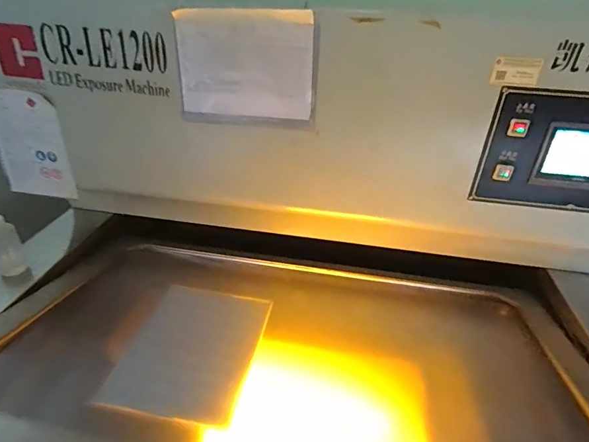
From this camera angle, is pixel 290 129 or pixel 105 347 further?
pixel 105 347

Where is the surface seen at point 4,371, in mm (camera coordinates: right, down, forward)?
(-678, 353, 920)

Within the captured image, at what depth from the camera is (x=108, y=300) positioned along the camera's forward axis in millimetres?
1098

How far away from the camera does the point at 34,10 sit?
86.7 cm

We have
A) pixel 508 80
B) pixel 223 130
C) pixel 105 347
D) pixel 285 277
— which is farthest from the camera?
pixel 285 277

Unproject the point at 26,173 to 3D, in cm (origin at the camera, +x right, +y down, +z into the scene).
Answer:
(-68.8, -12.3, 101.1)

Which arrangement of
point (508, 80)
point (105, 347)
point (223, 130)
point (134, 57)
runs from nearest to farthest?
point (508, 80)
point (134, 57)
point (223, 130)
point (105, 347)

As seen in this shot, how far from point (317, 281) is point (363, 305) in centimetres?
17.1

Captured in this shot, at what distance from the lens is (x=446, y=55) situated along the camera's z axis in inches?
33.87

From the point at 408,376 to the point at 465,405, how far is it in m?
0.176

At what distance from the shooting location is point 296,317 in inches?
53.39

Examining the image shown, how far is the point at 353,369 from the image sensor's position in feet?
4.315

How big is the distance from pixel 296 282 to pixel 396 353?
1.287ft

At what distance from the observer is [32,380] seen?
96.1 centimetres

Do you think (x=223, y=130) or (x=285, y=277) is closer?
(x=223, y=130)

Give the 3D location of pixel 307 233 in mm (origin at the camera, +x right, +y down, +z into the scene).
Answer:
(40, 39, 1191)

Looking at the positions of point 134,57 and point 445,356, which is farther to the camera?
point 445,356

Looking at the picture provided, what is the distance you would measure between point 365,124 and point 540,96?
1.153ft

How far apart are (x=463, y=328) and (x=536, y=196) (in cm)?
47.7

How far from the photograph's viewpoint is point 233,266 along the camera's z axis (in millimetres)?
1308

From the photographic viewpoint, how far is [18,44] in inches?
33.74

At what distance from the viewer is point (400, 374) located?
1.254 metres

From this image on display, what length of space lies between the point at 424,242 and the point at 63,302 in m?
0.976
